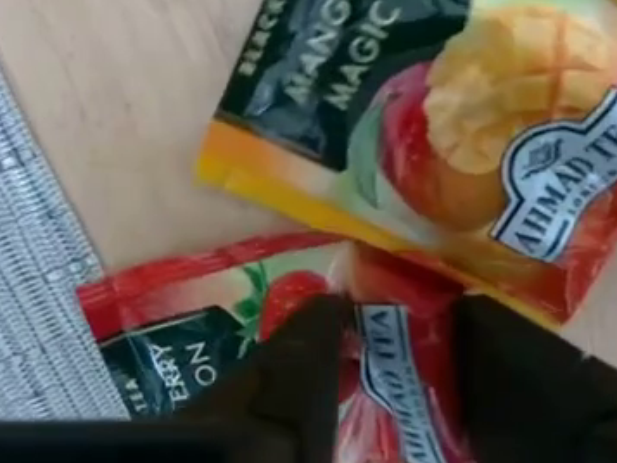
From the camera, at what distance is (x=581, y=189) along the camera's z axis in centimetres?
9.4

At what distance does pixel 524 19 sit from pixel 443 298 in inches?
1.90

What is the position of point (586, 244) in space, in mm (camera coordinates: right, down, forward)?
(48, 2, 94)

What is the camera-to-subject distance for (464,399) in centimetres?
9.5

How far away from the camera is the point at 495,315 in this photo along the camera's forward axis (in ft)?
0.291

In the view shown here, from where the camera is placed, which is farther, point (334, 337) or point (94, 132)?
point (94, 132)

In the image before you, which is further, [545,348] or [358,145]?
[358,145]

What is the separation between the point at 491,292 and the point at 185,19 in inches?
2.89

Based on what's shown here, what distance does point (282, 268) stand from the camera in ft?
0.353

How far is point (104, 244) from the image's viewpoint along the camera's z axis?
11.1 centimetres

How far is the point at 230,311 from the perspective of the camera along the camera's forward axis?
0.363 feet

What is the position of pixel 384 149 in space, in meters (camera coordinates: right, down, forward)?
(0.013, -0.014, 0.097)

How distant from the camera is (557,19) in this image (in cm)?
8.4

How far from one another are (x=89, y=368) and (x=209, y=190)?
1.77 inches

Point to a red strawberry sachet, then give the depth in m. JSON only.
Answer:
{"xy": [192, 349], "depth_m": 0.113}

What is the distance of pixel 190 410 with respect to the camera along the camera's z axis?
0.062 metres

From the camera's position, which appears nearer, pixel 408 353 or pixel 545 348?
pixel 545 348

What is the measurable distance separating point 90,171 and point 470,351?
0.248ft
